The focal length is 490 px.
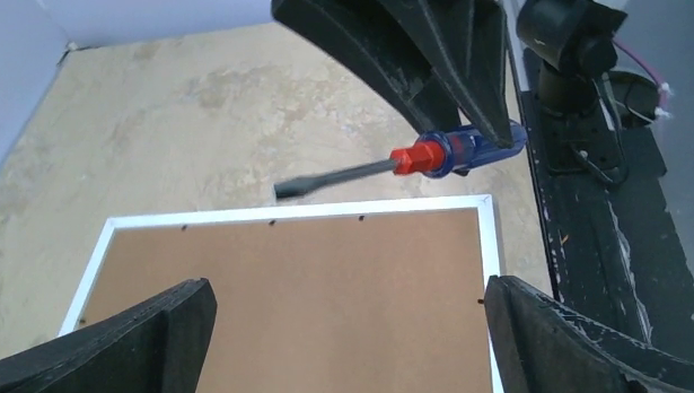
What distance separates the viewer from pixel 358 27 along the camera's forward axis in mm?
236

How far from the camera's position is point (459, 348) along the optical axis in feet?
1.324

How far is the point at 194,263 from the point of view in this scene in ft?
1.700

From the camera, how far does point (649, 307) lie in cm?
38.8

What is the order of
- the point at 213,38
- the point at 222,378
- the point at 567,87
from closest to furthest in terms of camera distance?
the point at 222,378 → the point at 567,87 → the point at 213,38

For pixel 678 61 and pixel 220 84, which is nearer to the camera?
pixel 678 61

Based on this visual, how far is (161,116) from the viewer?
2.269 feet

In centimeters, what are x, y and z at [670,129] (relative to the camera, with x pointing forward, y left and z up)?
(48.6, -33.9, 7.0)

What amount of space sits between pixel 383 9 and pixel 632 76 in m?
0.430

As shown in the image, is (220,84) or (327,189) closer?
(327,189)

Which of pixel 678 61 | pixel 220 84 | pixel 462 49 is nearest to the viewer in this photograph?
pixel 462 49

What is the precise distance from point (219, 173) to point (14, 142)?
14.29 inches

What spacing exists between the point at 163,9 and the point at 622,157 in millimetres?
721

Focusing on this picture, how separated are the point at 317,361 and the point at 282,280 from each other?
9.2cm

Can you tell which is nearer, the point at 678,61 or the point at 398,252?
the point at 398,252

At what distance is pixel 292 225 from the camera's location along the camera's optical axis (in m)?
0.518

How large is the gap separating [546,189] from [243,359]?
13.31 inches

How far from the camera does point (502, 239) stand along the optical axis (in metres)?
0.463

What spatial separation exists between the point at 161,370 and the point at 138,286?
444mm

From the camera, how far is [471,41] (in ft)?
0.760

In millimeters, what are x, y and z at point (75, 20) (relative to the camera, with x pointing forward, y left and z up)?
(855, 462, 298)

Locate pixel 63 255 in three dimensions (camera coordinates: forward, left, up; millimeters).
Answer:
(577, 328, -69)

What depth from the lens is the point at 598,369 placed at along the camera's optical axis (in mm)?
80
